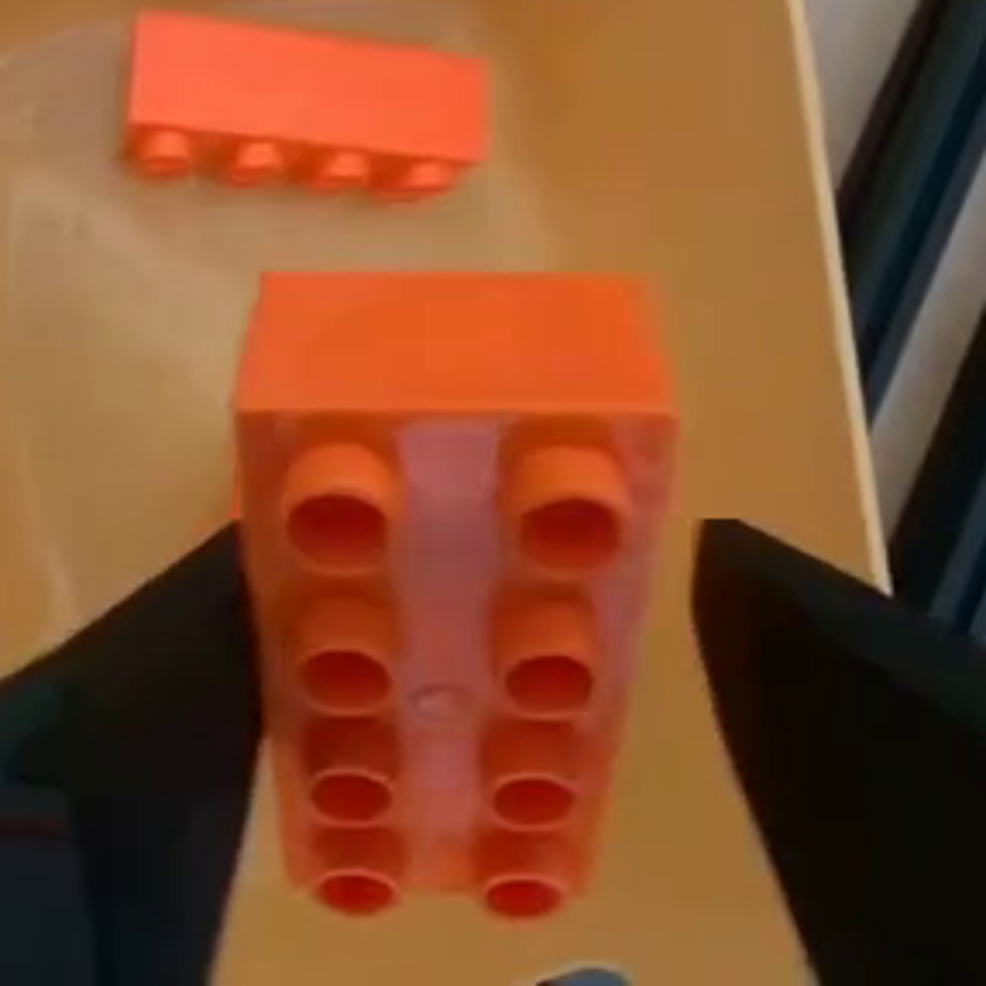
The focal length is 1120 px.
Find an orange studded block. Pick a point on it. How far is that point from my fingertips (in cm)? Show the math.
Where the fingertips would meet: pixel (485, 561), depth ~ 10.9 cm
Orange studded block: pixel (451, 396), depth ~ 8.1 cm
Forward = object depth - fingertip depth = 8.1 - 10.9 = -2.8 cm
Right of the fingertips ~ -0.5 cm
Down from the fingertips ~ -1.7 cm
Distance = sqrt(forward**2 + right**2 + down**2) = sqrt((-2.8)**2 + (-0.5)**2 + (-1.7)**2) = 3.3 cm
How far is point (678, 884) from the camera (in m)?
0.191
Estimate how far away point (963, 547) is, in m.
0.265
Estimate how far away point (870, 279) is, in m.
0.250
